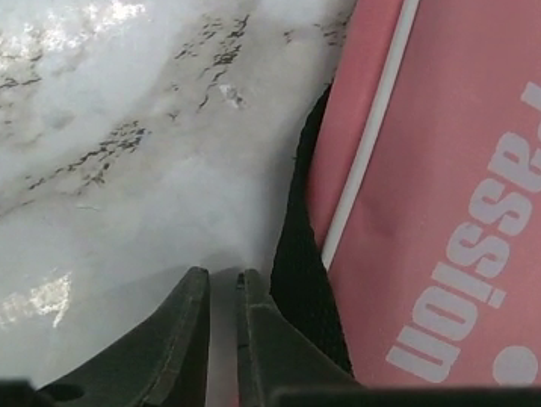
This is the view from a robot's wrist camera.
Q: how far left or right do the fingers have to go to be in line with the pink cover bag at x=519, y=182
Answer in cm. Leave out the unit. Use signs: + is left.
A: -6.8
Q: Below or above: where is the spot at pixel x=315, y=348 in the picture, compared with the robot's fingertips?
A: below
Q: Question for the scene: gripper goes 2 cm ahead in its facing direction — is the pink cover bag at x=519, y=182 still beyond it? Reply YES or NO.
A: NO
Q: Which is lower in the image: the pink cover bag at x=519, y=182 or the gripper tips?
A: the gripper tips
